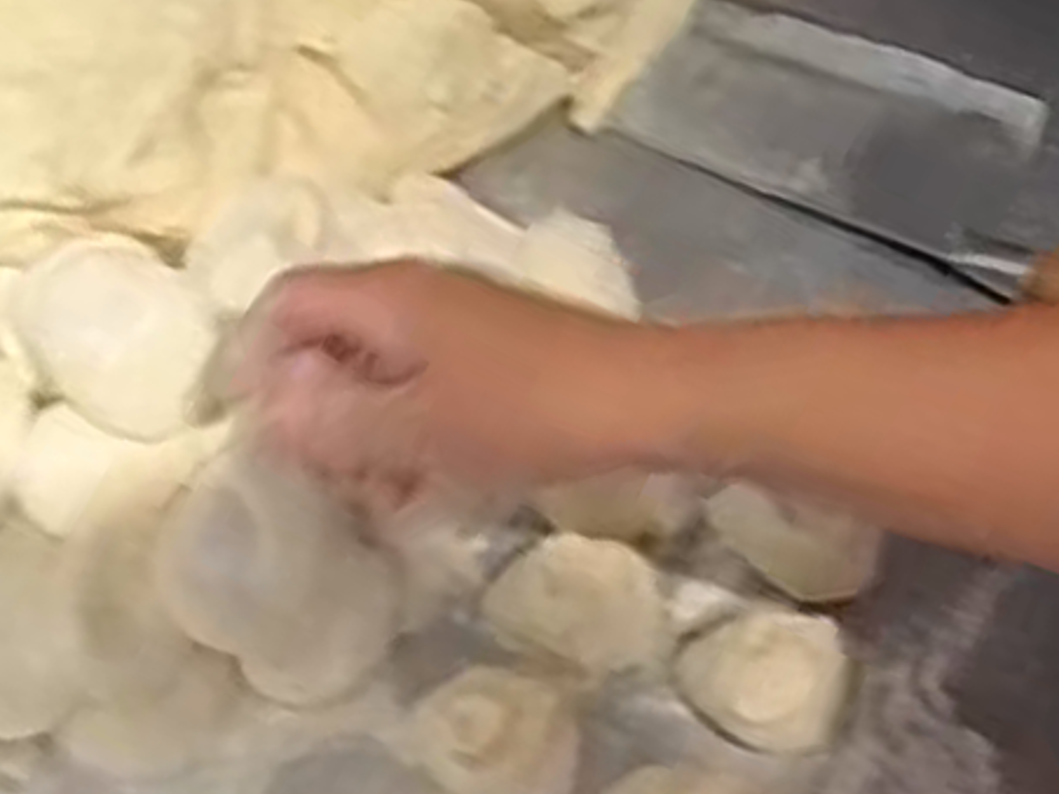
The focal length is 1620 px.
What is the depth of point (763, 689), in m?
0.536
